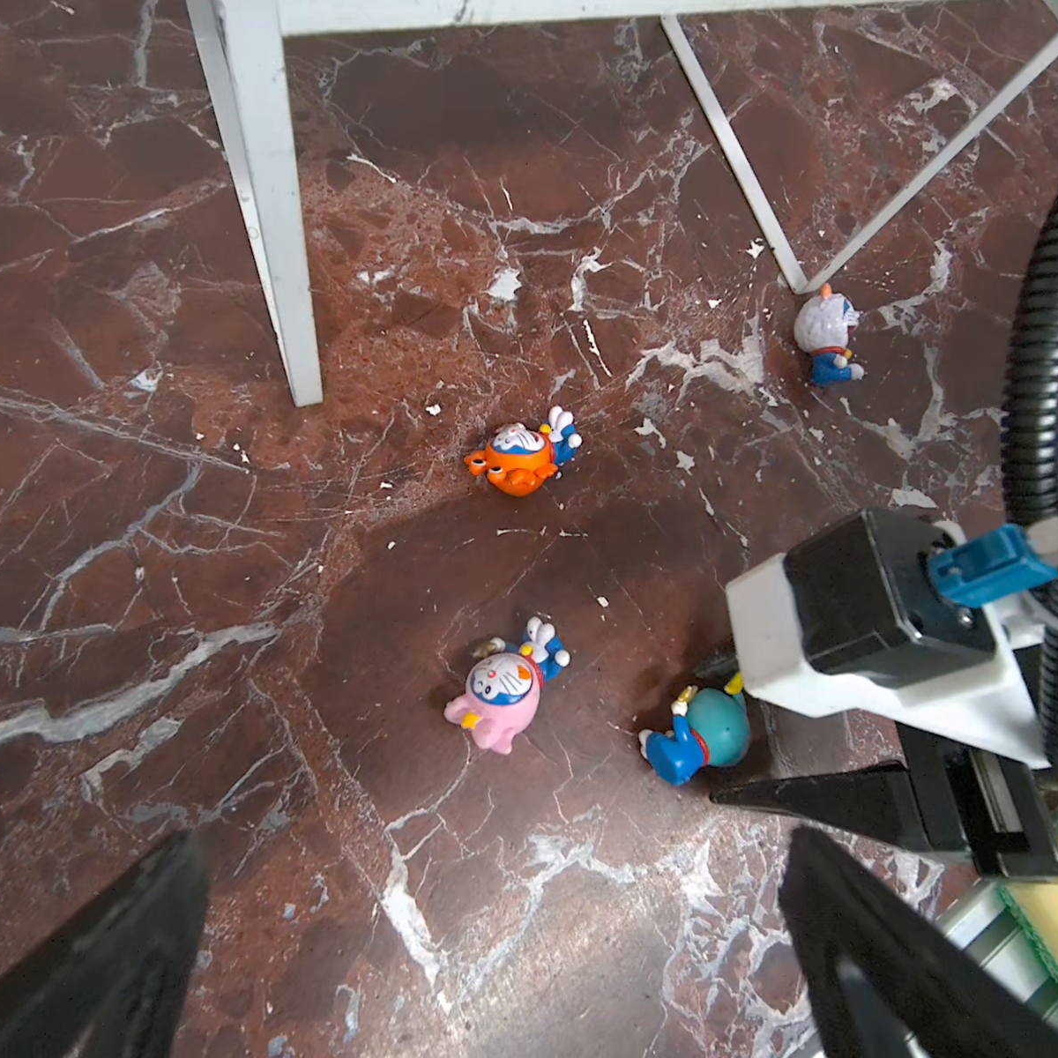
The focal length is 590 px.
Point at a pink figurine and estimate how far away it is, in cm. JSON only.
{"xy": [494, 707], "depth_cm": 22.2}
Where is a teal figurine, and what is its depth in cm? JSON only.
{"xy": [711, 721], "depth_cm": 23.9}
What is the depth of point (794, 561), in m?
0.150
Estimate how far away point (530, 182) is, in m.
0.329
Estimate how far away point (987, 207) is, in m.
0.404
